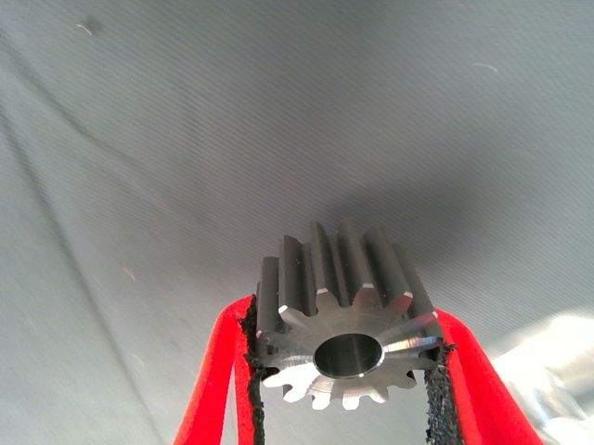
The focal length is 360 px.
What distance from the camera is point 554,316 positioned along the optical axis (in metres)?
0.143

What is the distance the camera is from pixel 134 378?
0.142 m

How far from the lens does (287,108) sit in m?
0.087

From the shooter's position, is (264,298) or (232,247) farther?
(232,247)

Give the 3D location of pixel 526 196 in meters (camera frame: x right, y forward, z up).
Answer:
(0.068, 0.108, 0.009)

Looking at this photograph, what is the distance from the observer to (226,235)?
106 mm

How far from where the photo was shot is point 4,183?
0.091m

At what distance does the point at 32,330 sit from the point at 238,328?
0.291 ft

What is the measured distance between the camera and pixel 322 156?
9.5 centimetres

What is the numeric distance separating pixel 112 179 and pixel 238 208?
33 millimetres

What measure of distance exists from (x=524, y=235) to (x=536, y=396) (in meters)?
0.067

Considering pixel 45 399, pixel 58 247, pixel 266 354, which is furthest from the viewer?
pixel 45 399

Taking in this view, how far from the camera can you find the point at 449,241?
0.116 metres

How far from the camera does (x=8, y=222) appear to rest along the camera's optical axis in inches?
3.84

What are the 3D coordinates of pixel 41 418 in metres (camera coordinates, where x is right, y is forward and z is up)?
(-0.112, 0.153, -0.082)

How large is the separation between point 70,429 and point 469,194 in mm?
191

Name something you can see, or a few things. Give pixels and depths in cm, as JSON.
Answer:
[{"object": "disc", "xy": [557, 357], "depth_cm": 14.8}]

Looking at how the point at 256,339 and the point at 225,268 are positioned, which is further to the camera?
the point at 225,268
